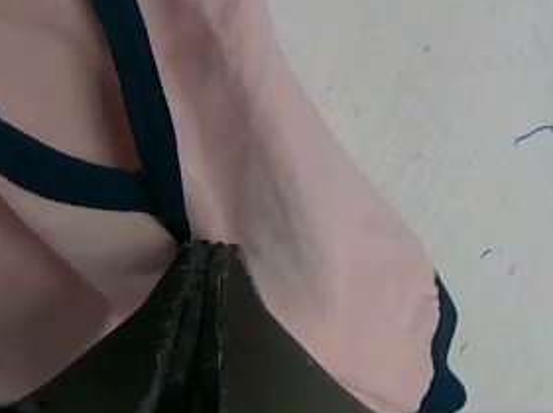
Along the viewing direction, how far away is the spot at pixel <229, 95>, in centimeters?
16.6
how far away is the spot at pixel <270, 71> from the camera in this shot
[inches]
6.7
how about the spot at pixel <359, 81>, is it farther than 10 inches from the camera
No.
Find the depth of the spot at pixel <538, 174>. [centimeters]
27.1
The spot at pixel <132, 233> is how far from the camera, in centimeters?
15.8
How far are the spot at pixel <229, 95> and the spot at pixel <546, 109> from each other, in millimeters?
145
